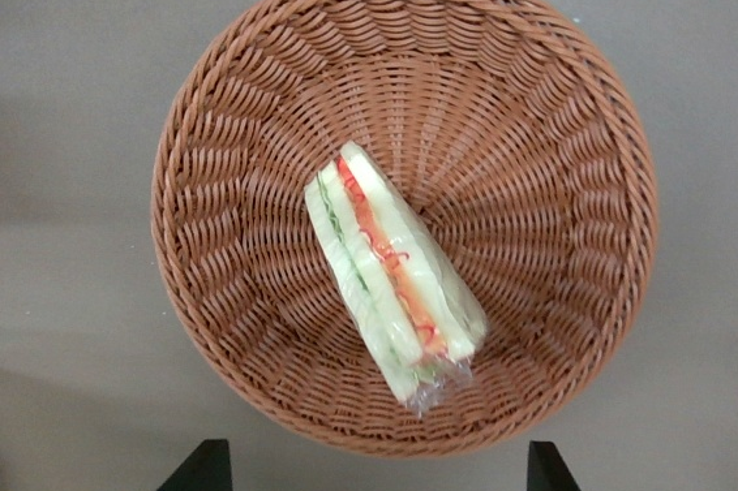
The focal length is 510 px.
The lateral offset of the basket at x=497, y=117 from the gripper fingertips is 0.060 m right.
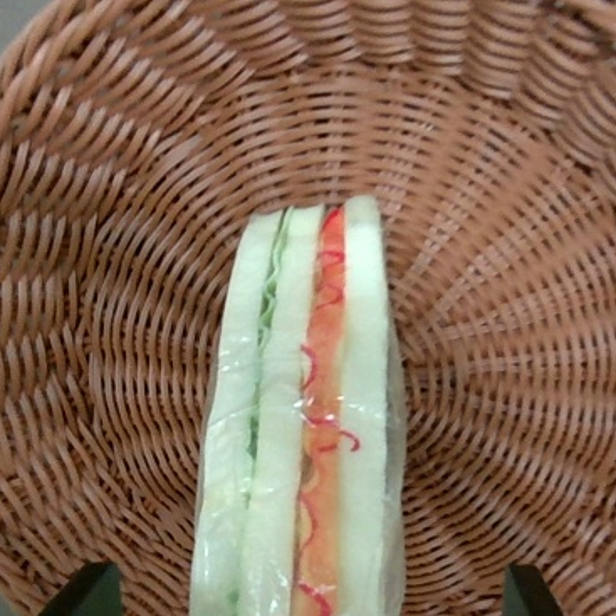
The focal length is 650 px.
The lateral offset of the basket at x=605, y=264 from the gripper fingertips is 0.099 m right.
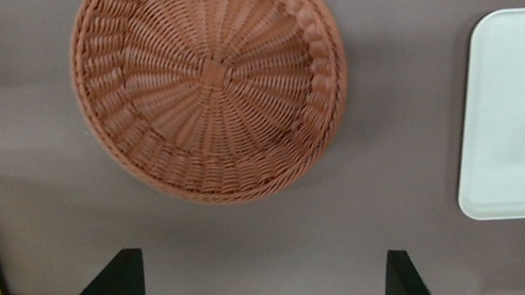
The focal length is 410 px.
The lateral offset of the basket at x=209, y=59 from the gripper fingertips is 0.089 m left.
